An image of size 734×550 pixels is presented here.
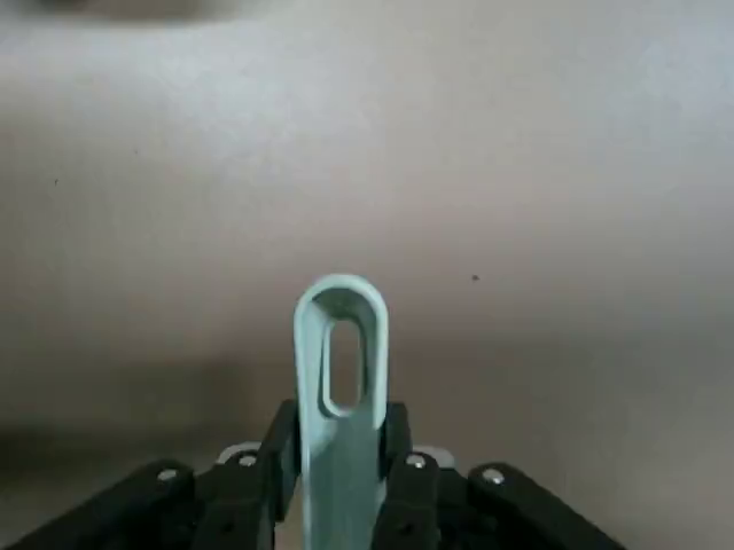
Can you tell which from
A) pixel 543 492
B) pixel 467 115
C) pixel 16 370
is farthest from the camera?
pixel 16 370

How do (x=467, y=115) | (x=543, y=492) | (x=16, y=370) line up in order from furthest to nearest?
(x=16, y=370) > (x=467, y=115) > (x=543, y=492)

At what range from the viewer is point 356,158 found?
0.907ft

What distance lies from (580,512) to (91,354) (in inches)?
13.28

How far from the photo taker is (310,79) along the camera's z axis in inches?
10.80

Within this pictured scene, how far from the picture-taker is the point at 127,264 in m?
0.288

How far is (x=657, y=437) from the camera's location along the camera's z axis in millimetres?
279

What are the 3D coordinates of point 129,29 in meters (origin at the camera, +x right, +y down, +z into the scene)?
(-0.151, -0.159, 0.277)

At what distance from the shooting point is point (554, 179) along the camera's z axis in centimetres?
27.2

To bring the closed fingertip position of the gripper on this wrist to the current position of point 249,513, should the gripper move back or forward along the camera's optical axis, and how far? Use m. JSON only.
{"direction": "back", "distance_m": 0.071}

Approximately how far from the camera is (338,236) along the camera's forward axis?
0.920ft

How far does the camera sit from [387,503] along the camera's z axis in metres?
0.085

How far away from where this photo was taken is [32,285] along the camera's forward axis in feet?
0.959

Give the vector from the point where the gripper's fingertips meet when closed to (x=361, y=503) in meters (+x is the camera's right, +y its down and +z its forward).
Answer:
(0.006, 0.026, -0.004)

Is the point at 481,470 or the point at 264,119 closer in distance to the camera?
the point at 481,470

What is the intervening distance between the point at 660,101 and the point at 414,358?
0.216 meters

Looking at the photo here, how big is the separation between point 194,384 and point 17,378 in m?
0.122

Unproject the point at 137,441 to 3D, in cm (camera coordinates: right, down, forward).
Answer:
(-15.6, 10.8, 29.6)

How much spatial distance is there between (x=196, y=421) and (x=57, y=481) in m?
0.108

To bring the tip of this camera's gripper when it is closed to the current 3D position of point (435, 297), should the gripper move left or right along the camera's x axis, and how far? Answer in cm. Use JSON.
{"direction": "right", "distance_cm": 5.0}

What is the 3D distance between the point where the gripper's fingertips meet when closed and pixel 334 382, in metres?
0.091

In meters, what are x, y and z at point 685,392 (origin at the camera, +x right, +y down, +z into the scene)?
(0.199, 0.070, 0.277)

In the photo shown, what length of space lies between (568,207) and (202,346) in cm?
24.8

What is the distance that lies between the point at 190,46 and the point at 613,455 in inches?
14.65

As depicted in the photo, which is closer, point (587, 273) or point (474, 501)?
point (474, 501)

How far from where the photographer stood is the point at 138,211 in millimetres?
285
